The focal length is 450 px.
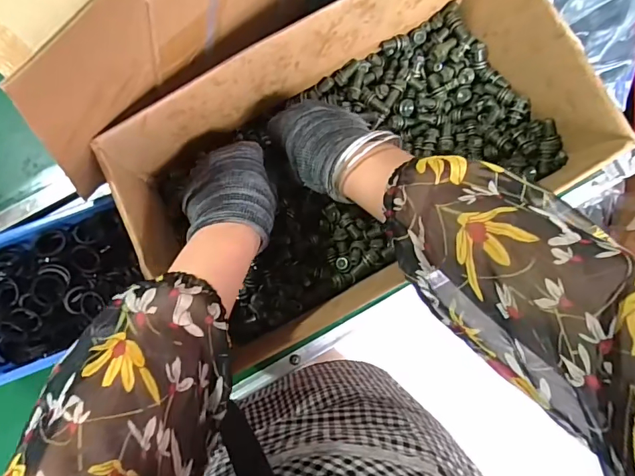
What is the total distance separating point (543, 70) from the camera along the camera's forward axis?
0.427 meters

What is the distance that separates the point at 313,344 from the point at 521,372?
25.5cm

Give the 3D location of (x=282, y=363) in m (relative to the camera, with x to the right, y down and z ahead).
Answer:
(-0.040, 0.139, 0.496)

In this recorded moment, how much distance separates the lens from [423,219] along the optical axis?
0.998 ft

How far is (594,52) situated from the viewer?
0.505 meters

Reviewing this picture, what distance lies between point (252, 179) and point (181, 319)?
0.141m

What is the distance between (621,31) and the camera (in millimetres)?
522

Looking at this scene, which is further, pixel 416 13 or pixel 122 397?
pixel 416 13

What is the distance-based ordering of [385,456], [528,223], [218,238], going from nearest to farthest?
[528,223] < [218,238] < [385,456]

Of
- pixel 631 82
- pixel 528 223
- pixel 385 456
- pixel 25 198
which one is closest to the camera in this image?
pixel 528 223

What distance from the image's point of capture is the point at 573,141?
433 mm

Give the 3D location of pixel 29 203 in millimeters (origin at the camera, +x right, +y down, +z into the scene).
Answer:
(-315, -37, 468)

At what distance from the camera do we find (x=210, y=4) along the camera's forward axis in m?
0.355

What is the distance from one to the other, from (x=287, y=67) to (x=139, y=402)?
0.310 meters

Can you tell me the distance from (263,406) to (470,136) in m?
0.420

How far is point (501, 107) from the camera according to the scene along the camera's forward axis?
463mm

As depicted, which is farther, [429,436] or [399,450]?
[429,436]

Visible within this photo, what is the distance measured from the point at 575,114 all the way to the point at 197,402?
1.305 ft

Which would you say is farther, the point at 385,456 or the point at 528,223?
the point at 385,456

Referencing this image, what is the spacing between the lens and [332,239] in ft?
1.484

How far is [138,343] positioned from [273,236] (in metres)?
0.215

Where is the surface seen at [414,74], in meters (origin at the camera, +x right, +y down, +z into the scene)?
(0.099, -0.169, 0.476)

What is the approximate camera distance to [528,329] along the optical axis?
0.851 feet
